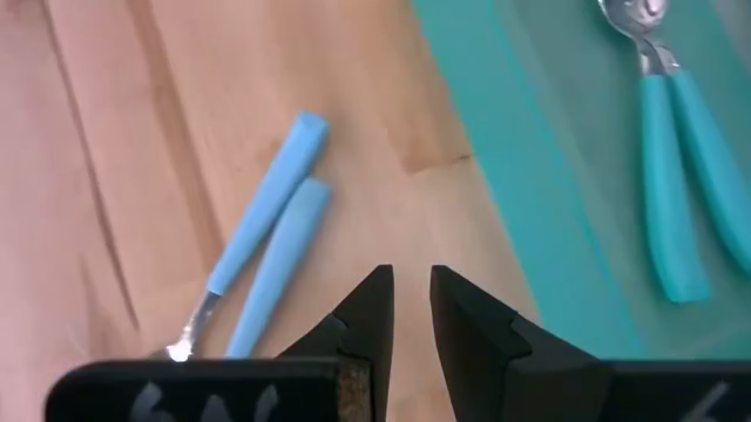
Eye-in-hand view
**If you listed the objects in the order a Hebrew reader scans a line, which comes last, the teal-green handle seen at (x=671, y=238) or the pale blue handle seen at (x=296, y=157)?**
the pale blue handle

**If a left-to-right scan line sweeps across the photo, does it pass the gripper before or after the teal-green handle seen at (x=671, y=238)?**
before

